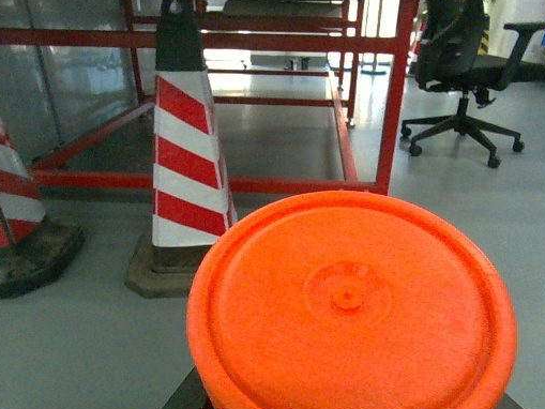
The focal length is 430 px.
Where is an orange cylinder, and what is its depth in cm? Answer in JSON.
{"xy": [351, 344], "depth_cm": 6.3}
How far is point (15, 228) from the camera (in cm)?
109.7
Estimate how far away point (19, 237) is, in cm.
111.0
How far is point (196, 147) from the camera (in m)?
1.017
